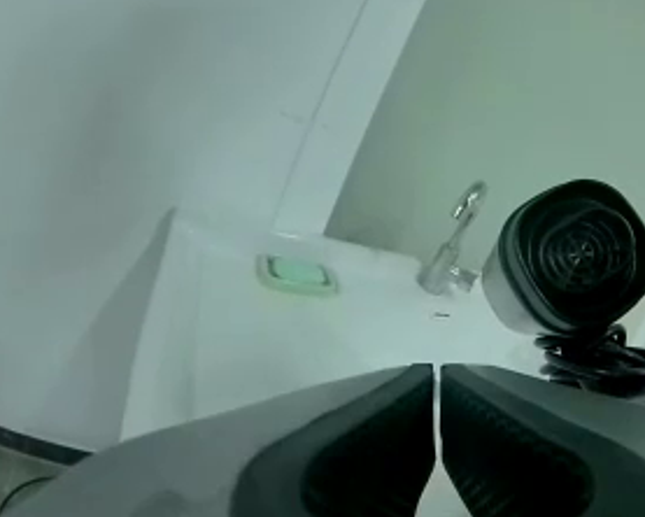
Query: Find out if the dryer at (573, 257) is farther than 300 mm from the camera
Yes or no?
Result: no
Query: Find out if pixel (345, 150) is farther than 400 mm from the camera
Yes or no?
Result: yes
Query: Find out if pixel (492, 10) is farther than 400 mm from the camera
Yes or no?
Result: yes
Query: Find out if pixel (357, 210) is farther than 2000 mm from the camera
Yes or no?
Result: no
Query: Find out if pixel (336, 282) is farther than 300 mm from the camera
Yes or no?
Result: yes
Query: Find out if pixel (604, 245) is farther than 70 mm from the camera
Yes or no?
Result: yes
